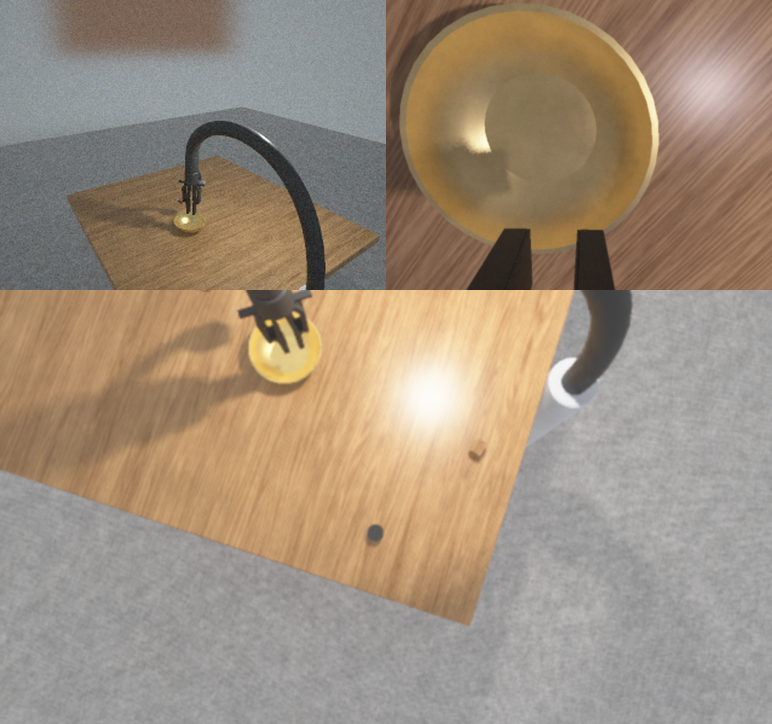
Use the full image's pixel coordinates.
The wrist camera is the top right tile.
Looking through the camera, the bowl near (528,125) is about 7in away.
The range from the camera to the spot at pixel (638,44) is 6in.
The distance between the lens and the spot at pixel (455,67) is 6in.
Measured from the camera, the spot at pixel (449,5) is 6in away.
Measured from the camera, the spot at pixel (709,13) is 6in away.
